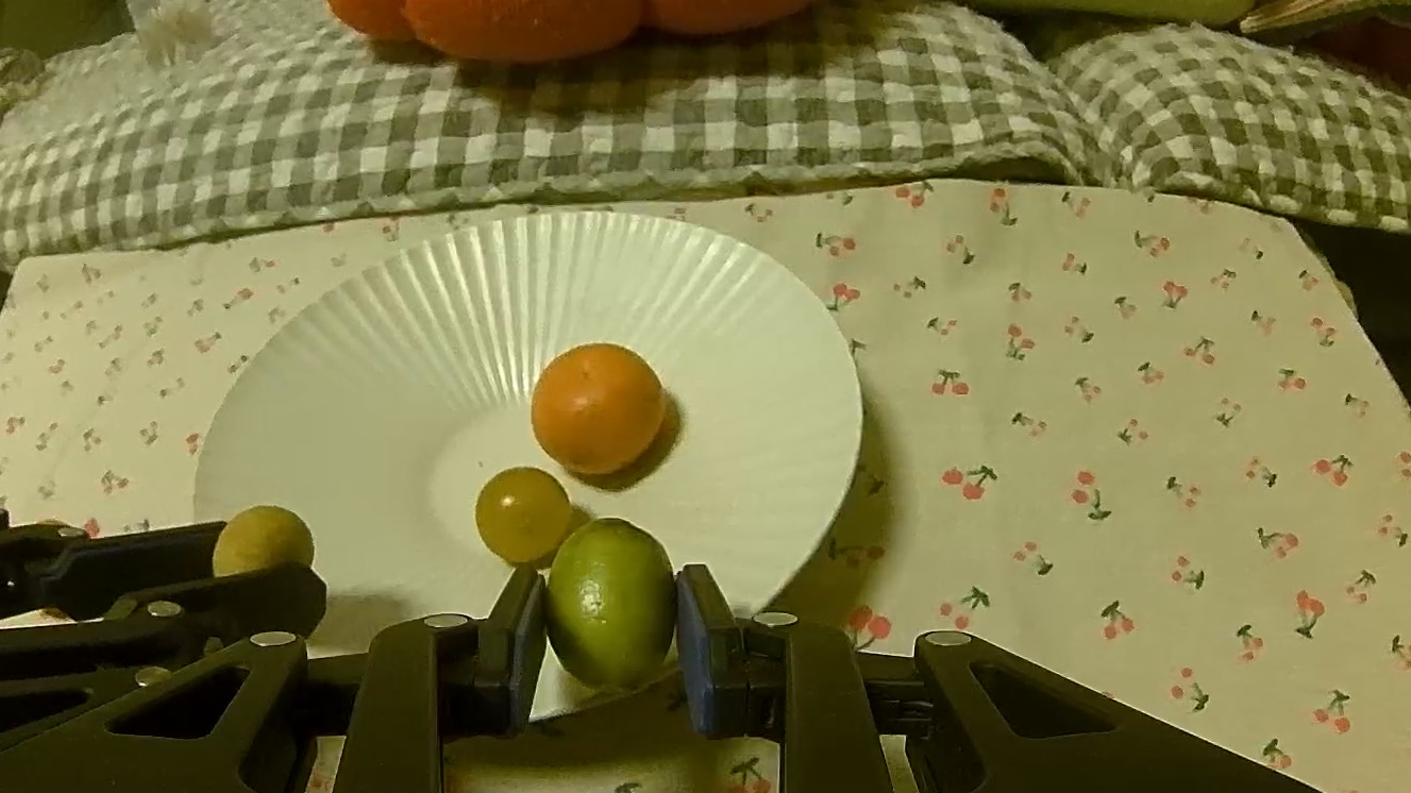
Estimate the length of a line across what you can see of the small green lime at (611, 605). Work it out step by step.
Physical span ≈ 3.0 cm
Edges: (611, 519), (611, 690)
Apparent span = 690 − 519 = 171 px
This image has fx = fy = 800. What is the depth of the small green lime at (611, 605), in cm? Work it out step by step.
Depth = focal length × physical span / apparent span = 800 × 3.0 / 171 = 14.0 cm
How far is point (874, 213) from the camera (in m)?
0.34
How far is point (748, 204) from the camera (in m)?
0.36
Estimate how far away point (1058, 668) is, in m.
0.18
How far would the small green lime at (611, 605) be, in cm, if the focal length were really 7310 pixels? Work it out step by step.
Depth = focal length × physical span / apparent span = 7310 × 3.0 / 171 = 128.2 cm
